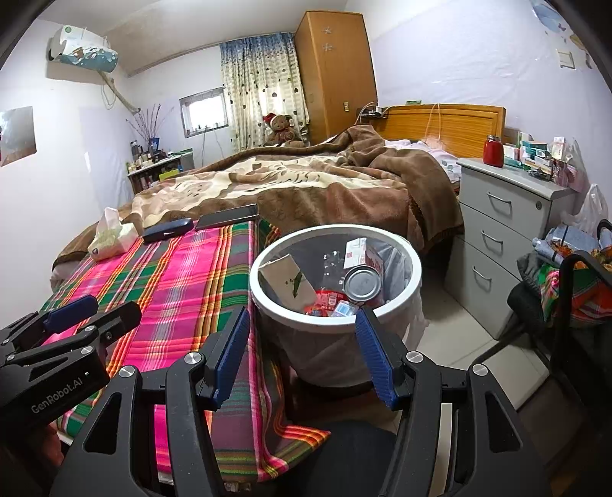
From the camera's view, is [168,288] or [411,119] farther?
[411,119]

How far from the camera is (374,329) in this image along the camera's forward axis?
9.6 centimetres

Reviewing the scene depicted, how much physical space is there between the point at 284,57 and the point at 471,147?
229.3 cm

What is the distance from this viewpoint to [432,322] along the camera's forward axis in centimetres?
77.5

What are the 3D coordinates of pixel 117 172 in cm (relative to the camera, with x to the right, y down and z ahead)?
(-187.7, -83.8, 177.6)

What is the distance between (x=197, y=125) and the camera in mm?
2343

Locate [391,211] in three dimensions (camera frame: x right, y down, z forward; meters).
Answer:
(0.305, -0.142, 0.733)

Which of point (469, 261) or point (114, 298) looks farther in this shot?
point (469, 261)

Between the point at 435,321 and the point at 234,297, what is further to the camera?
the point at 435,321

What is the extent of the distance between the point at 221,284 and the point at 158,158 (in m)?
2.56

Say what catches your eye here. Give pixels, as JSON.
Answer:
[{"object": "bin", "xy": [409, 283]}]

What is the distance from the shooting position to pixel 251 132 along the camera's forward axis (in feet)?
7.92

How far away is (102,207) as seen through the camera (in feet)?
5.05

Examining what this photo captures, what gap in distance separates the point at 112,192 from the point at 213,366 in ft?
8.23

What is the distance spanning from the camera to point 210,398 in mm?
62

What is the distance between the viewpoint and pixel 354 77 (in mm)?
1666

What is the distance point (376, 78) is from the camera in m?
1.65

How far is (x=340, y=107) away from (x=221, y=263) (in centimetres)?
200.6
